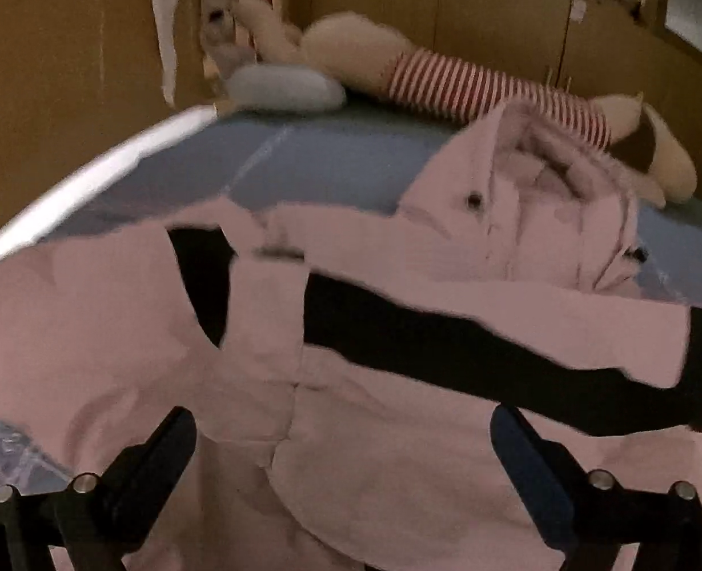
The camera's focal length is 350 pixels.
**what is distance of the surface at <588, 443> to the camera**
Looks like 153 millimeters.

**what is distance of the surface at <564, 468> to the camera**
Looks like 68 millimeters.

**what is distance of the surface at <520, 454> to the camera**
Looks like 85 millimeters.

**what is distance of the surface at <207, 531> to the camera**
Looks like 126 millimeters.

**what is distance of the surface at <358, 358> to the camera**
Looks like 182 millimeters.

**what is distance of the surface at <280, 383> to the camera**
Looks like 181 millimeters.

